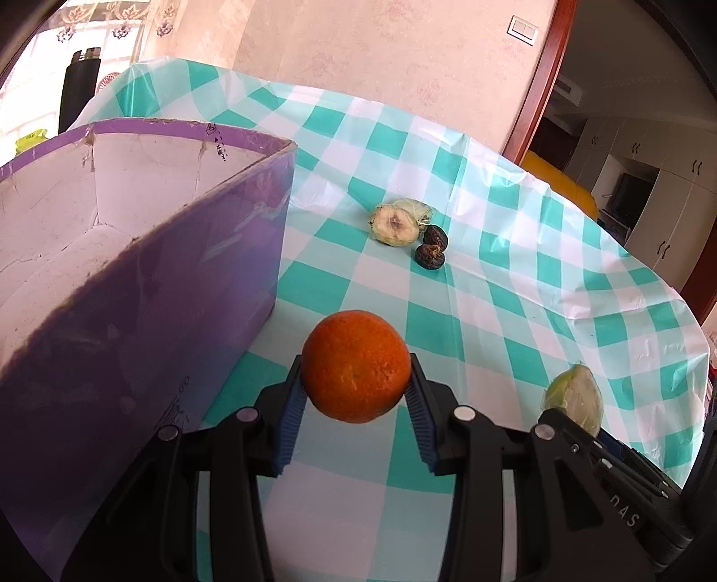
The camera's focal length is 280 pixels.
The image puts the purple box at <153, 247> at a depth of 47 mm.
When the orange at <354, 358> and the dark wrinkled fruit at <429, 255> are compared by camera distance, the farther is the dark wrinkled fruit.
